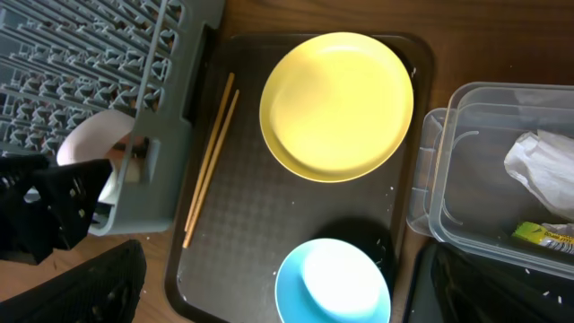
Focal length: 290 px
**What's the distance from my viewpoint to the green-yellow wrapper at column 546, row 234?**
0.260 metres

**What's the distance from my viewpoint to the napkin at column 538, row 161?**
0.274 metres

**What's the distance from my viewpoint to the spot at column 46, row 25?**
0.581 metres

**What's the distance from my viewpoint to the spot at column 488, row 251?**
0.236 metres

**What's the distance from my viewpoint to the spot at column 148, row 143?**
0.386 metres

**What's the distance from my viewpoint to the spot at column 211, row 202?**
0.416 metres

